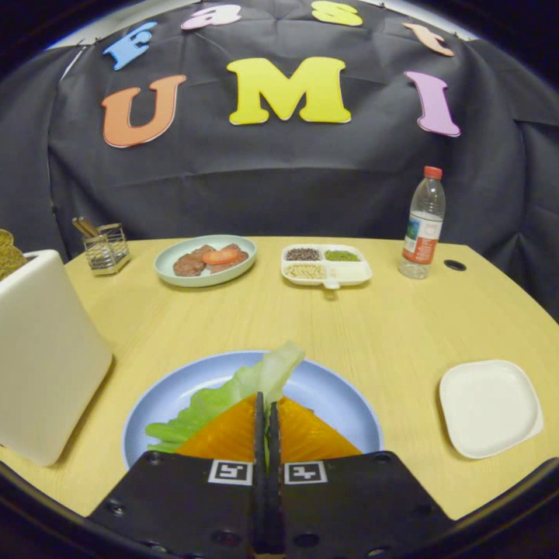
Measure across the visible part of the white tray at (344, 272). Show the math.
True size ≈ 16.4 cm
Opposite edges: (281, 266), (369, 266)
Apparent size = 369 − 281 = 88 px
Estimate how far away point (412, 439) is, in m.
0.156
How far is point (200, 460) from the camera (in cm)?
6.2
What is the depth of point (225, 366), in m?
0.228
